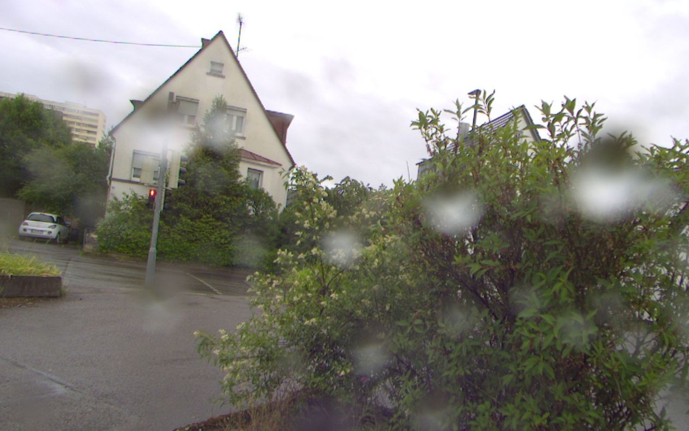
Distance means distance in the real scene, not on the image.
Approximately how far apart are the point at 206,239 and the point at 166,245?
1.65m

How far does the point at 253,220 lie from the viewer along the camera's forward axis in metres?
25.7

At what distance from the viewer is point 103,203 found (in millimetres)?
31230

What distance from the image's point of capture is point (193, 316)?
8.87 m

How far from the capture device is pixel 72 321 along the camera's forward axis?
294 inches

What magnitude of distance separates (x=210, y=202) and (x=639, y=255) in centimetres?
2443

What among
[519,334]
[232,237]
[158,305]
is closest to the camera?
[519,334]

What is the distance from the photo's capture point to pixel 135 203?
24951 mm

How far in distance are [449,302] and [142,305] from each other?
8.08 meters

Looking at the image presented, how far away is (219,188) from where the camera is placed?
2583 cm

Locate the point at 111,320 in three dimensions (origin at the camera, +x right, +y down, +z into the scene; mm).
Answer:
(-3173, 1394, 7854)

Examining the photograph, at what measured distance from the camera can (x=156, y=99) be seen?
27872mm

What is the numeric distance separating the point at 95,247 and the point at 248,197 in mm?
6631

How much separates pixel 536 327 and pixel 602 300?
0.96 feet

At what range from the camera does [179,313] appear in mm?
9060

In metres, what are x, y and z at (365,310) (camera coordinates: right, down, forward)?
(0.12, 0.53, 3.18)

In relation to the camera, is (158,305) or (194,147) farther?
(194,147)

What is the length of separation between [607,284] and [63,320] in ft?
23.4

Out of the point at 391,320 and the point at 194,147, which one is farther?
the point at 194,147

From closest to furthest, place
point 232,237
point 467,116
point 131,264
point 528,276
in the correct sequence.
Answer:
1. point 528,276
2. point 467,116
3. point 131,264
4. point 232,237

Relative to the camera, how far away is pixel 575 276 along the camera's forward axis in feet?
6.91

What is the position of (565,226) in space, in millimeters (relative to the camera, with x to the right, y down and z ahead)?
(798, 36, 1959)

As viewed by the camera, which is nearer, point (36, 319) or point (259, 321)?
point (36, 319)
